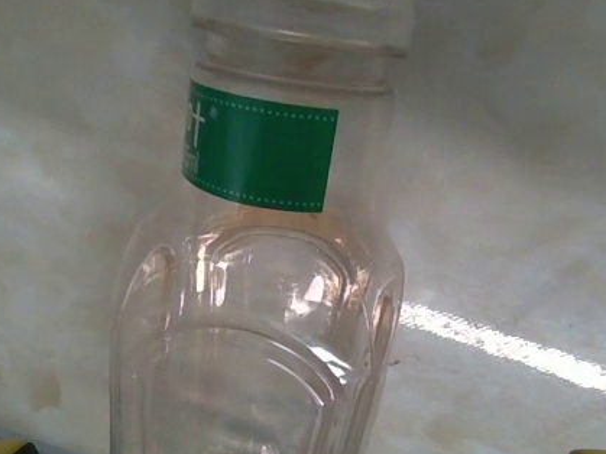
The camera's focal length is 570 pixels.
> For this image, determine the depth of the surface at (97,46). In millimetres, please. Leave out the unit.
144
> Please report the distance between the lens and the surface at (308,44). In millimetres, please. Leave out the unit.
96
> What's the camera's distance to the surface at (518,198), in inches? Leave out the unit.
5.7
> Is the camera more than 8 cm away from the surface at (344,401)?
Yes
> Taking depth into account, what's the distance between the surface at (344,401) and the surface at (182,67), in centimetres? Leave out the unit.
10.4
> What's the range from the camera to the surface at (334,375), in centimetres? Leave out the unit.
16.5
